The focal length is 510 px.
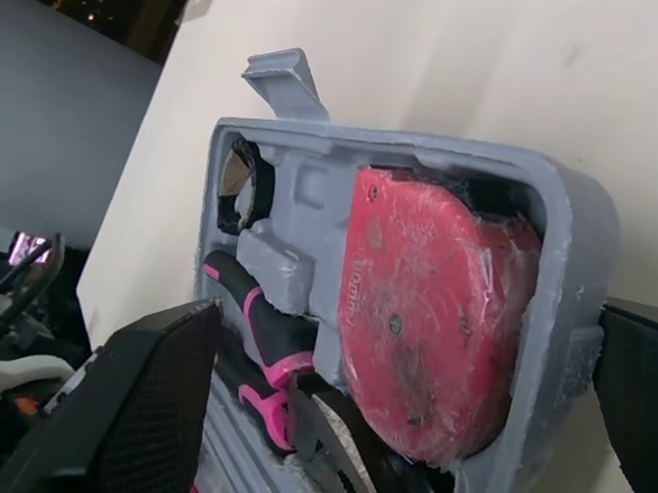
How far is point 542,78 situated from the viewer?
14.5 centimetres

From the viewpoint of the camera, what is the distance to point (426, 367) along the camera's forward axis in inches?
3.81

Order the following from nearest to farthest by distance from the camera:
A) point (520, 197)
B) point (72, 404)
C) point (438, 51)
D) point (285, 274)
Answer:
point (72, 404)
point (520, 197)
point (285, 274)
point (438, 51)

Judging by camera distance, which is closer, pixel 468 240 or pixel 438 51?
pixel 468 240

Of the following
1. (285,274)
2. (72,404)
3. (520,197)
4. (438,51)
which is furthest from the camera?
(438,51)

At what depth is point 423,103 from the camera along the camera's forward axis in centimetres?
18.9

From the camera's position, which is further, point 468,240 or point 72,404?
point 468,240

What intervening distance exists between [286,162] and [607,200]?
10.8 cm

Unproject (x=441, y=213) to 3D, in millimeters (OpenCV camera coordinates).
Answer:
(20, -6, 91)

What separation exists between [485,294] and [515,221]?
0.047 feet

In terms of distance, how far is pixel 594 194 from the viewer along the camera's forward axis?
0.257ft

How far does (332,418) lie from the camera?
0.383 ft

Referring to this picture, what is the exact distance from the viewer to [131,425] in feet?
0.203

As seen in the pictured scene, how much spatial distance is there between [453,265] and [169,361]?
0.163 feet

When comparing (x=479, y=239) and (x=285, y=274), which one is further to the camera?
(x=285, y=274)

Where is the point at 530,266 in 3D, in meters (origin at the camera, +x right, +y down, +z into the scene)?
(0.034, 0.004, 0.085)

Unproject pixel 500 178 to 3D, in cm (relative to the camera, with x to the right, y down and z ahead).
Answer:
(2.9, -1.1, 8.6)

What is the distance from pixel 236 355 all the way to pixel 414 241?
0.100 metres

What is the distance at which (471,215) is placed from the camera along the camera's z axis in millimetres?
88

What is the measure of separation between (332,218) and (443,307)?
0.055 metres

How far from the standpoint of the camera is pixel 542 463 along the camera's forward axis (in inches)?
3.26

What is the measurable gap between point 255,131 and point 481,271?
0.108 meters

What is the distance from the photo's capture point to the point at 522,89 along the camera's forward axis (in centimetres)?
14.9
